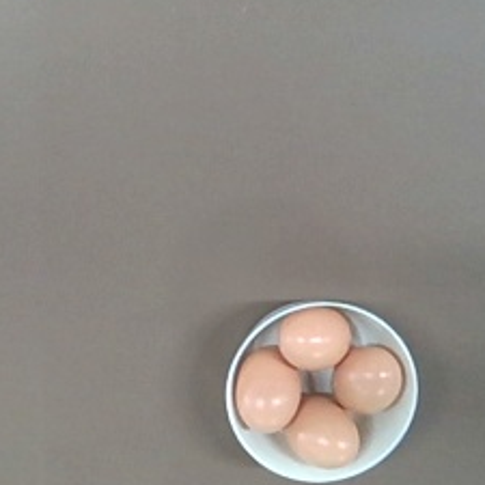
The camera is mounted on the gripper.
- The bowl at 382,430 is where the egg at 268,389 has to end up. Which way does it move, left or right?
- Right.
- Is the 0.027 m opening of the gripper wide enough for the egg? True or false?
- False.
